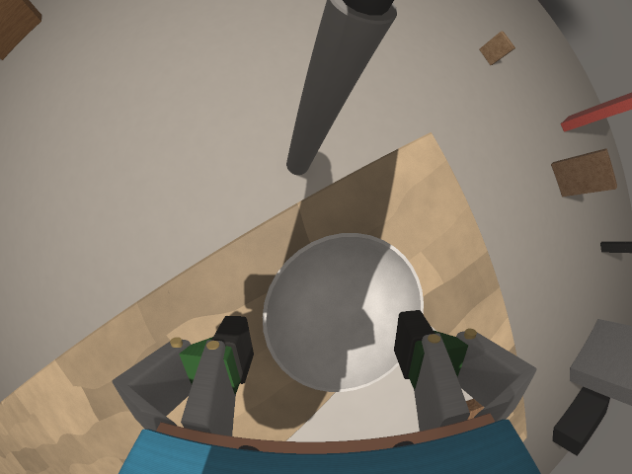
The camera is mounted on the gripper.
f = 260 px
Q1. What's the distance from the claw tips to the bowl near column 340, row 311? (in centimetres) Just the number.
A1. 13.4

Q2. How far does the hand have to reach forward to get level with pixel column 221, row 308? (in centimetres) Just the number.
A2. 10.6

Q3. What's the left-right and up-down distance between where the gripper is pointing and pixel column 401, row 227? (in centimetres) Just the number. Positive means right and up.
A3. (+8.0, +1.0)

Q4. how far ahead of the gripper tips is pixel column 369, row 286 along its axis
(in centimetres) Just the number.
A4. 12.9

